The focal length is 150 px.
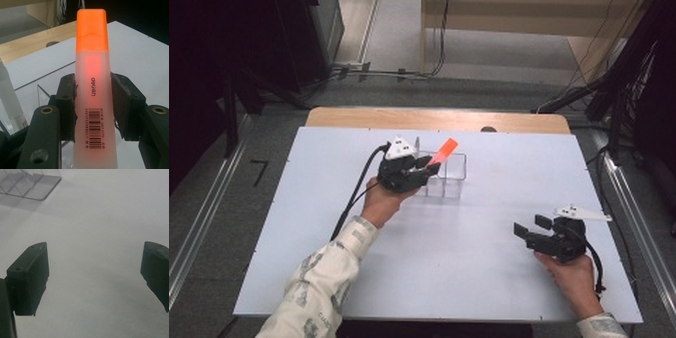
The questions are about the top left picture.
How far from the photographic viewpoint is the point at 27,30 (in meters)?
1.765

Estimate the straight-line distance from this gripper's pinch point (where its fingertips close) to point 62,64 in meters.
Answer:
0.224

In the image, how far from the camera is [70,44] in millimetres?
389

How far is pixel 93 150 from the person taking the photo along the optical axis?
8.1 centimetres

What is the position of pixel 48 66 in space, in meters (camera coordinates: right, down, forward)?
(-0.075, -0.037, 0.312)

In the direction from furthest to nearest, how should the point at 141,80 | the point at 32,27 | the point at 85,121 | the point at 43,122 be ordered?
the point at 32,27 > the point at 141,80 > the point at 85,121 > the point at 43,122

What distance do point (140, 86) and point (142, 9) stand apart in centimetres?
78.7

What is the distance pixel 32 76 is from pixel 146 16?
0.866 m

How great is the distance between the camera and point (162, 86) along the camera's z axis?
32.4cm

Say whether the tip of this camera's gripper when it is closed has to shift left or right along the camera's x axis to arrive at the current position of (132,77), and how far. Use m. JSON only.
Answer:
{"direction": "right", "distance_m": 0.096}

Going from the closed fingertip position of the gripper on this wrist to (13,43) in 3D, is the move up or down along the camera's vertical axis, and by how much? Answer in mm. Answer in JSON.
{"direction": "up", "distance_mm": 108}

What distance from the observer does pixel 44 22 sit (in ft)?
6.125

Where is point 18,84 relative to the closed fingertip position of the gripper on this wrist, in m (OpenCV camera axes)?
(-0.120, -0.001, 0.150)

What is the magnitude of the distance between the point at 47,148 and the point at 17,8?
8.554 ft

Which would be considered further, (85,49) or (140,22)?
(140,22)

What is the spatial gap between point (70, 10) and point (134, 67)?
4.869 feet

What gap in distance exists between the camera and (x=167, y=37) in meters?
0.828

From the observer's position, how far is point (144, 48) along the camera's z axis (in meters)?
0.437

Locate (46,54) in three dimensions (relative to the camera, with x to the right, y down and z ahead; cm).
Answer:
(-8.5, -6.8, 34.2)

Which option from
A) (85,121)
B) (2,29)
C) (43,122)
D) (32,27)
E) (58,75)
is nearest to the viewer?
(43,122)

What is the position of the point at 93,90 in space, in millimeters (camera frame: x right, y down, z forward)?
(5, 3, 90)

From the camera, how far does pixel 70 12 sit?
1.626 meters

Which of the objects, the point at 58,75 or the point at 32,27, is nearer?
the point at 58,75

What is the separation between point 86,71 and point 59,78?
8.06 inches

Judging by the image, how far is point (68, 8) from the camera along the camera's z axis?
5.334 feet

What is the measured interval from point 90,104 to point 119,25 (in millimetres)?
507

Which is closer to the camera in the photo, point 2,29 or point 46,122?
point 46,122
